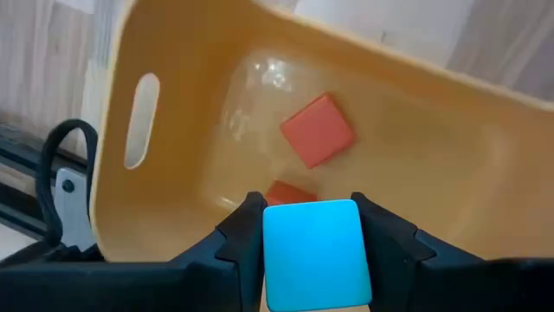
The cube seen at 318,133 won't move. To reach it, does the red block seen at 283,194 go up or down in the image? up
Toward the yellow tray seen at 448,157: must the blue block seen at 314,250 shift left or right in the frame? right
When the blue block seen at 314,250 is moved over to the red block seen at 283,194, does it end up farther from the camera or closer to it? farther
